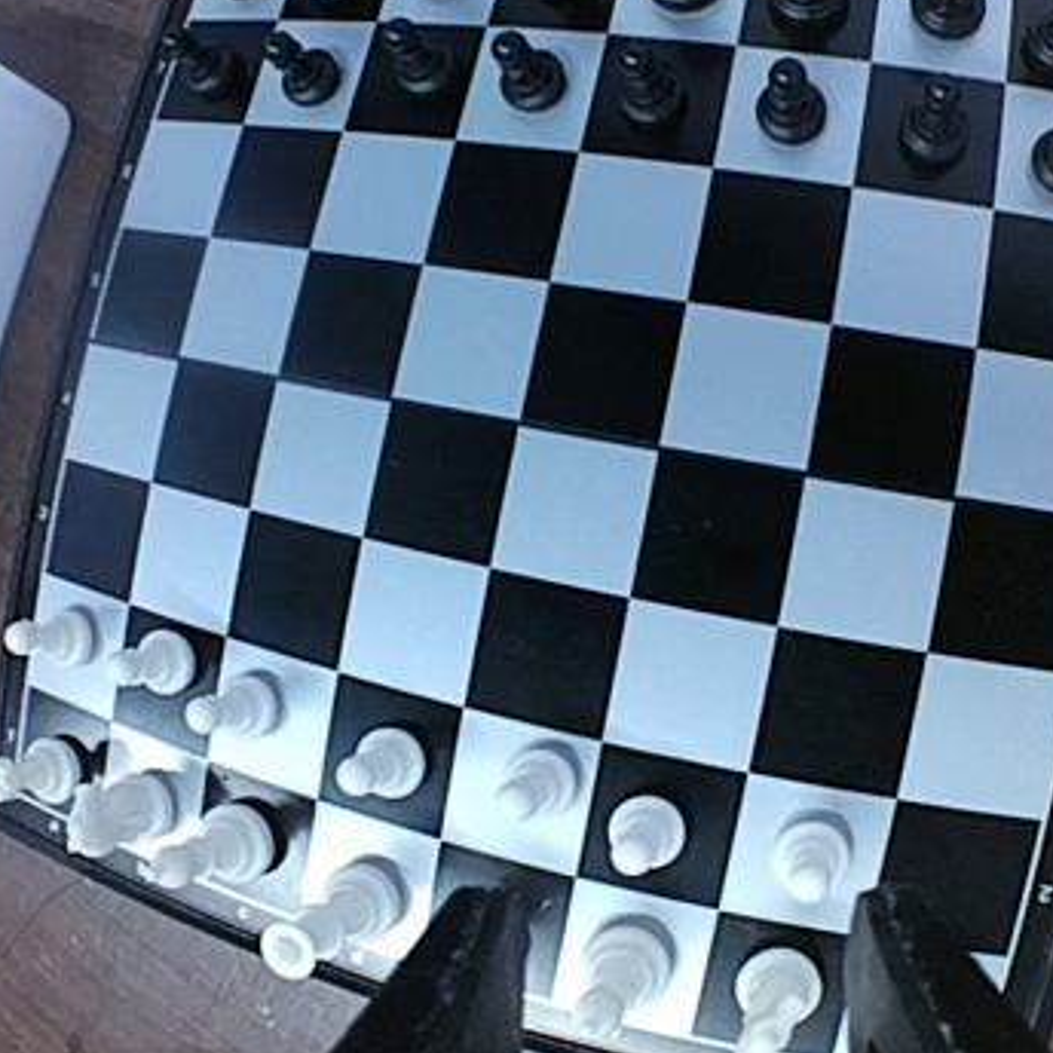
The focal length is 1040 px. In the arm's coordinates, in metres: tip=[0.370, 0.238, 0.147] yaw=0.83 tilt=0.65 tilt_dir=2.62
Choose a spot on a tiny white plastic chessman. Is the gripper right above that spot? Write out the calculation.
Tiny white plastic chessman: at (779, 990)
Where the gripper would land: (775, 771)
Offset right in the picture ≈ 0.001 m
Offset up in the picture ≈ -0.045 m
Picture right, in the arm's axes = (cos(yaw), sin(yaw)) = (cos(0.83), sin(0.83)) = (0.675, 0.738)
Picture up, in the arm's axes = (-sin(yaw), cos(yaw)) = (-0.738, 0.675)
Move = offset right × picture right + offset up × picture up = 0.001 × (0.675, 0.738) + (-0.045) × (-0.738, 0.675) = (0.034, -0.030) m
Target = tip + move = (0.370, 0.238) + (0.034, -0.030) = (0.404, 0.208) m
Length of the move = √(0.034² + (-0.030)²) = 0.045 m
Lined up (within 0.02 m)? 0.045 ≥ 0.02, so no
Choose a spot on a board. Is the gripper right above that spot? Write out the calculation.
Board: at (708, 457)
Where the gripper would land: (775, 771)
Offset right in the picture ≈ -0.013 m
Offset up in the picture ≈ 0.067 m
Picture right, in the arm's axes = (cos(yaw), sin(yaw)) = (cos(0.83), sin(0.83)) = (0.675, 0.738)
Picture up, in the arm's axes = (-sin(yaw), cos(yaw)) = (-0.738, 0.675)
Move = offset right × picture right + offset up × picture up = -0.013 × (0.675, 0.738) + 0.067 × (-0.738, 0.675) = (-0.058, 0.036) m
Target = tip + move = (0.370, 0.238) + (-0.058, 0.036) = (0.312, 0.274) m
Length of the move = √((-0.058)² + 0.036²) = 0.068 m
Lined up (within 0.02 m)? 0.068 ≥ 0.02, so no
